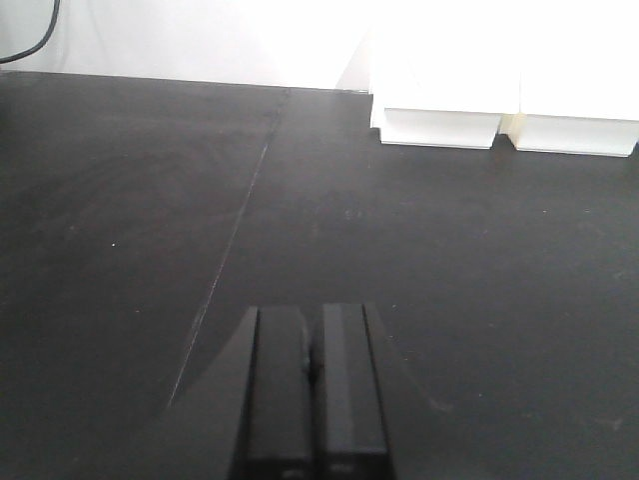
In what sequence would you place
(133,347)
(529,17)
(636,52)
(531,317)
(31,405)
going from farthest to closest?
(529,17), (636,52), (531,317), (133,347), (31,405)

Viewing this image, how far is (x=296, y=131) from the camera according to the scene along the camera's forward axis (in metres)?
0.618

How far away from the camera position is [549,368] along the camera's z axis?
0.308m

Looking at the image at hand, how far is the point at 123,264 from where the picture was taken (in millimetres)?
381

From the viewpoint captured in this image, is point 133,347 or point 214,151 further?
point 214,151

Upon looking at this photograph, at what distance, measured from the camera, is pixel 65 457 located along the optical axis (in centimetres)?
24.9

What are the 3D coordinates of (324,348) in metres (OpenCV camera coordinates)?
(0.003, 0.025, 0.094)

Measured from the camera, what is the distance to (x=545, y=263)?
400 millimetres

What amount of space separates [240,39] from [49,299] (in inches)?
20.67

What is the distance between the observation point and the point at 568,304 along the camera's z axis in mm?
359

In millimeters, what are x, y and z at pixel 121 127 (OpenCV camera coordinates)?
(-230, -112, 608)

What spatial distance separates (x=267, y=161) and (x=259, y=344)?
1.493 ft

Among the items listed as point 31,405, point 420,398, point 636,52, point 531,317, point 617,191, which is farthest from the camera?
point 636,52

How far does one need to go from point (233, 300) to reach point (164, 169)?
22.2 centimetres

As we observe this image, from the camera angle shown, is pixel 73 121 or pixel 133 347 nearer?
pixel 133 347

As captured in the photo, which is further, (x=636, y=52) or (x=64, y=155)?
(x=636, y=52)

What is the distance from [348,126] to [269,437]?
22.97 inches

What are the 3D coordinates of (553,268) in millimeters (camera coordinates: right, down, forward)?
(196, 40, 395)

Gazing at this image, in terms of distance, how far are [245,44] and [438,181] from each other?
40.3 centimetres

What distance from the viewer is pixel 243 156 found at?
0.554m

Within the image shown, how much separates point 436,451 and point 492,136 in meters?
0.558

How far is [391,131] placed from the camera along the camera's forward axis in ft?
1.907

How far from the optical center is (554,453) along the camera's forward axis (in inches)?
10.25
